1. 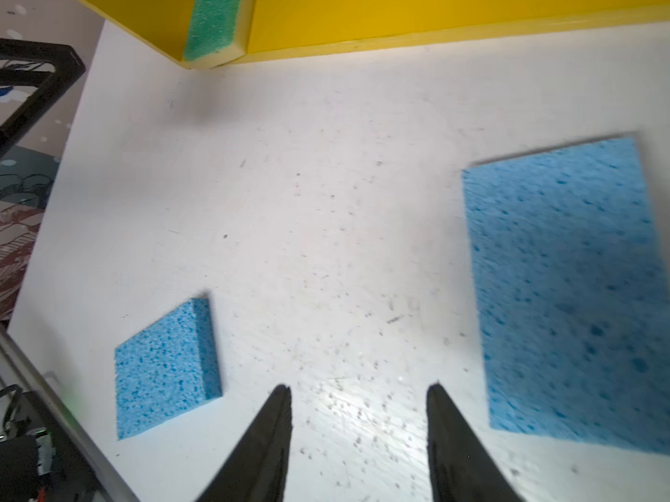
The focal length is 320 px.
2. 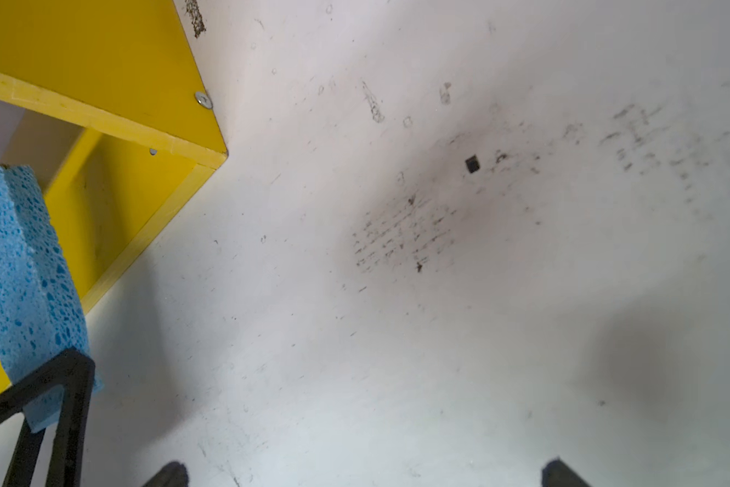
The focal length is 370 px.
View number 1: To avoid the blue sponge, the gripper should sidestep left.
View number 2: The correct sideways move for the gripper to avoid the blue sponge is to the right.
